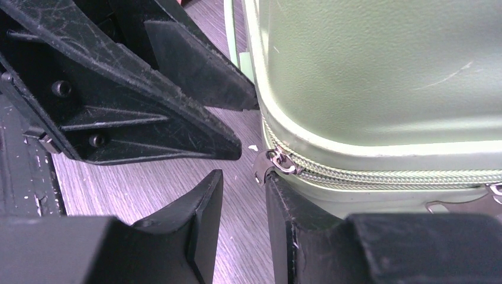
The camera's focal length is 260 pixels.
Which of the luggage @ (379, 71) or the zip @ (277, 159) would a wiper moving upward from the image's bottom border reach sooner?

the zip

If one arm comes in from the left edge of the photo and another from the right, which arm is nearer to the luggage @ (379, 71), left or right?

right

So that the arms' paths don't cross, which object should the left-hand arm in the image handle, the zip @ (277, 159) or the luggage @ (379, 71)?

the zip

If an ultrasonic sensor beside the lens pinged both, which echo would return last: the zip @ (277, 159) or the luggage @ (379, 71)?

the zip

